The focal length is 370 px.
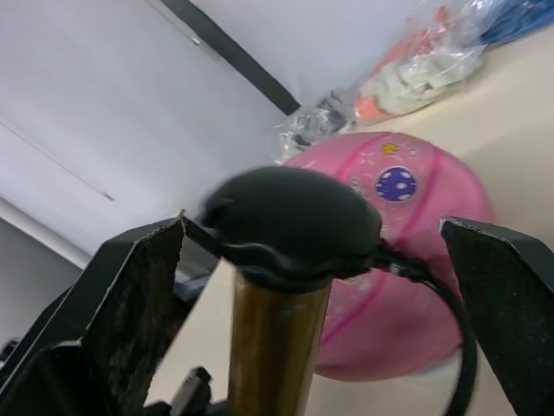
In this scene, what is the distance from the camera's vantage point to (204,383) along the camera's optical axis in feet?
0.766

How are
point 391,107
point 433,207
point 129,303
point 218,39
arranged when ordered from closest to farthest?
point 129,303 < point 433,207 < point 391,107 < point 218,39

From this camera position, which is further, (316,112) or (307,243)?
(316,112)

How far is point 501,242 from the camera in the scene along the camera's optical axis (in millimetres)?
77

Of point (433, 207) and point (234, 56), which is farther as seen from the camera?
point (234, 56)

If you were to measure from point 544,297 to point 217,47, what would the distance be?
1.076 metres

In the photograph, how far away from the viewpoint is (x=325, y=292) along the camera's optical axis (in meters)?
0.101

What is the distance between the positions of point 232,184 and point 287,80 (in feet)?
3.120

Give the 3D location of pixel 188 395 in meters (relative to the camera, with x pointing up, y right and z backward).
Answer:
(-0.111, -0.053, -0.222)

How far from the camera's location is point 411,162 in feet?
0.752

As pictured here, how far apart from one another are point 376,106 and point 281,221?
1.769ft

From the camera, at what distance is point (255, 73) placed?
1.029m

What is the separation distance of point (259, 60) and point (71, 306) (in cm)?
101.6

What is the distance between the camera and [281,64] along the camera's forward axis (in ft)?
3.149

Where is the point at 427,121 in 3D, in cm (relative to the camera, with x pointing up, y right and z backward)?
(11.4, 19.9, -49.5)

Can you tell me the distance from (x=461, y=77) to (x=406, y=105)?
82 mm

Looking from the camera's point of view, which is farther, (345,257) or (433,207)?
(433,207)

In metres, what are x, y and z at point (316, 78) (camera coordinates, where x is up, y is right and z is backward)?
(0.322, 0.097, -0.933)

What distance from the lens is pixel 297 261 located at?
84 mm

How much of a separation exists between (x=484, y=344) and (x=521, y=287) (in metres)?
0.021

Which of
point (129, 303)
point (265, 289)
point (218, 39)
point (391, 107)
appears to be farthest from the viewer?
point (218, 39)

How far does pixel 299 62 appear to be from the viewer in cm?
92.4

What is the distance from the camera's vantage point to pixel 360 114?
0.622 metres
